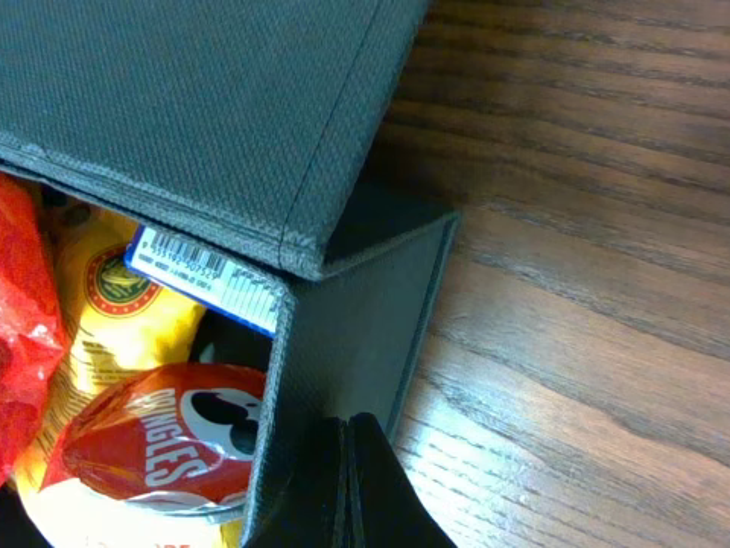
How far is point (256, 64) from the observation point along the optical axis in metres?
0.072

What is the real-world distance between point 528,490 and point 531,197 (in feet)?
0.278

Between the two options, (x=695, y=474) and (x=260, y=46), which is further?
(x=695, y=474)

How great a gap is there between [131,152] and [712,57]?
0.118 metres

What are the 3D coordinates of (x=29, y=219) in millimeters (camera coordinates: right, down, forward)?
(-96, -15, 136)

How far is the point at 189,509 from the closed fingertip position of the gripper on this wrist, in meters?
0.041

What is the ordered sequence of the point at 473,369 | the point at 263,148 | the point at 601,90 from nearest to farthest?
the point at 263,148 < the point at 601,90 < the point at 473,369

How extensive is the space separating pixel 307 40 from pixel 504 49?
6.9cm

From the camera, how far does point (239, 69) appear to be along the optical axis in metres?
0.073

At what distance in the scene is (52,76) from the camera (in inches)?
3.25

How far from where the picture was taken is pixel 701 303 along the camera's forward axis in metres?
0.118

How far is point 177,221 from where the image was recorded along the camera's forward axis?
71 millimetres

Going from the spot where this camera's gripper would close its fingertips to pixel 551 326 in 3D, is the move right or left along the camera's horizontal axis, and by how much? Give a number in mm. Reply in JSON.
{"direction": "right", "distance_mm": 54}

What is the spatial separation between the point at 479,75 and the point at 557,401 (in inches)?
3.48

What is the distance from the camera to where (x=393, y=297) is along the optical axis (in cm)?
10.9

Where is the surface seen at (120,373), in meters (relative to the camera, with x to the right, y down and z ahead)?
(-0.077, 0.031, 0.152)

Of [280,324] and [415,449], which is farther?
[415,449]

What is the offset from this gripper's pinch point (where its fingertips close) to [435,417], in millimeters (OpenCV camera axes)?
(26, 9, 57)

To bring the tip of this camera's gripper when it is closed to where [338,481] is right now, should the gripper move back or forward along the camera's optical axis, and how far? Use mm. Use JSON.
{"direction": "back", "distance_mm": 22}

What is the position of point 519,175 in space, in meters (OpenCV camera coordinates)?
(0.039, -0.025, 0.127)

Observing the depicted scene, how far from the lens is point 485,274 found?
0.446 ft

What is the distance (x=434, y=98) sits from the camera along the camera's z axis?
131 mm

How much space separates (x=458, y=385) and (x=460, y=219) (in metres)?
0.049

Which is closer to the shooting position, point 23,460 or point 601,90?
point 601,90

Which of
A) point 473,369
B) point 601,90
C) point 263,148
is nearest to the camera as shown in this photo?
point 263,148

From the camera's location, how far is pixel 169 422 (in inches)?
4.95

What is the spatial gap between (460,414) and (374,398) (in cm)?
3.8
